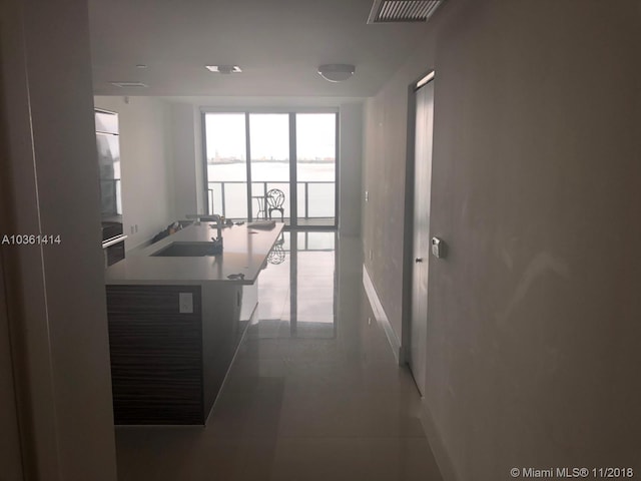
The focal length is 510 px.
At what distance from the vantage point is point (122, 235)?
22.2ft

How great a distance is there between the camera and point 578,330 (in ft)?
3.94

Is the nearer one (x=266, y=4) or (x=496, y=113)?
(x=496, y=113)

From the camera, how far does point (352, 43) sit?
302 cm

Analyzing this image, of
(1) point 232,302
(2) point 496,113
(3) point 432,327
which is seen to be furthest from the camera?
(1) point 232,302

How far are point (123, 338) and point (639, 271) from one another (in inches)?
105

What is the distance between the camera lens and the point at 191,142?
1020 centimetres

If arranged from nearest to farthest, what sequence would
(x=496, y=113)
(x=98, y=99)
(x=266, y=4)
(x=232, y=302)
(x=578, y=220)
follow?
(x=578, y=220) < (x=496, y=113) < (x=266, y=4) < (x=232, y=302) < (x=98, y=99)

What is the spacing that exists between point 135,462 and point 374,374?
1.69 meters

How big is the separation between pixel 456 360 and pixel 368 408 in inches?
39.0

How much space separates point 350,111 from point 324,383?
24.1 feet

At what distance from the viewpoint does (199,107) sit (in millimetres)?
10422

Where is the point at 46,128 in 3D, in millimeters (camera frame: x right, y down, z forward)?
(-425, -173, 786)

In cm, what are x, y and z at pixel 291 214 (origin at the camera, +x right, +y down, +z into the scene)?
(-63, -57, 1122)

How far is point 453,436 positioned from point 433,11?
6.24ft

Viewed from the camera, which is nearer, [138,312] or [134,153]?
[138,312]

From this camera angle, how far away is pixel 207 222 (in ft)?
18.8

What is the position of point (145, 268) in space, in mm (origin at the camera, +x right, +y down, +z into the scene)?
(-1086, 171, 3146)

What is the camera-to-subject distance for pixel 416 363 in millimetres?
3479

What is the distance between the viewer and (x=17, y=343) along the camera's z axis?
72 cm

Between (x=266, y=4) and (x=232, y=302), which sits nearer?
(x=266, y=4)

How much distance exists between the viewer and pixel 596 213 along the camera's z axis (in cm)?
112

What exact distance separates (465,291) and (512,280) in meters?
0.55
